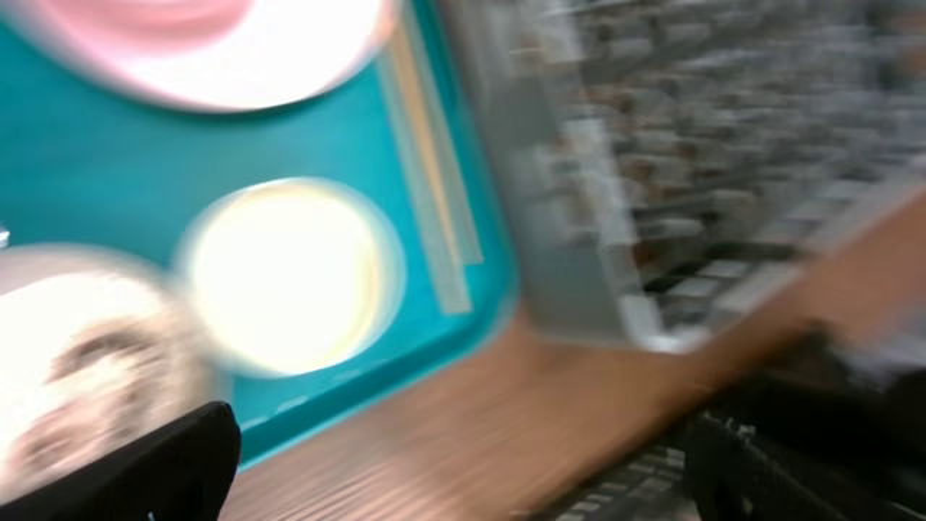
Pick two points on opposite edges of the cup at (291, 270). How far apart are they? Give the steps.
Physical size ≈ 10.9 cm
Opposite edges: (250, 187), (337, 362)
Apparent size = √((337 − 250)² + (362 − 187)²) = 195 px
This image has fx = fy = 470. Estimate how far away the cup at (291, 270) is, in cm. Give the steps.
Depth = focal length × physical size ÷ apparent size = 470 × 10.9 ÷ 195 = 26.3 cm
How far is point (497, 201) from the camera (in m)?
0.308
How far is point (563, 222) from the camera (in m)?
0.267
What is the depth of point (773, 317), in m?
0.454
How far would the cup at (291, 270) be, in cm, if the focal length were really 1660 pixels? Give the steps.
Depth = focal length × physical size ÷ apparent size = 1660 × 10.9 ÷ 195 = 92.8 cm
